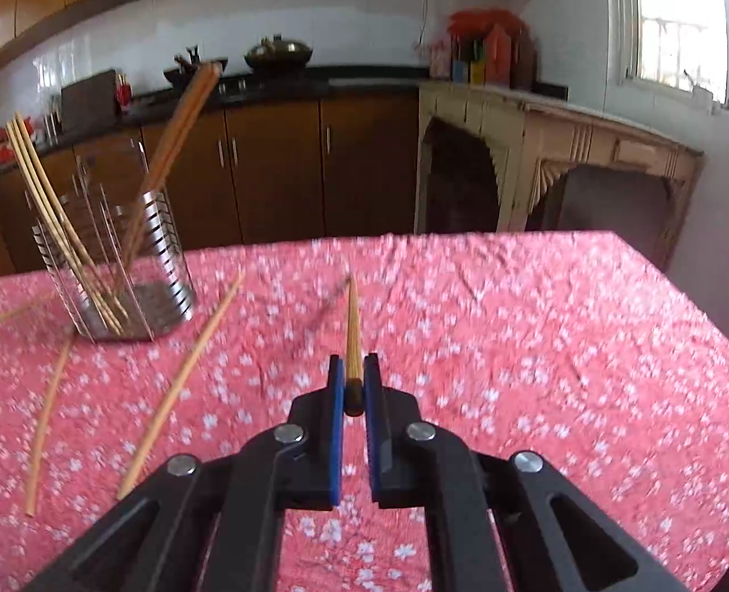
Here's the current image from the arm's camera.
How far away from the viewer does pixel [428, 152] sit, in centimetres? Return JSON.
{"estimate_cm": 127.9}
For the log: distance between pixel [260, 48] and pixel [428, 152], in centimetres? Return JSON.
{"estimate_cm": 86.3}
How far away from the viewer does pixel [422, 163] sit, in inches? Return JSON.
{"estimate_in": 51.5}
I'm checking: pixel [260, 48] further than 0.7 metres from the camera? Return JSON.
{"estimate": true}
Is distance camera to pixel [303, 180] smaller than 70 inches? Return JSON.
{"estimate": true}
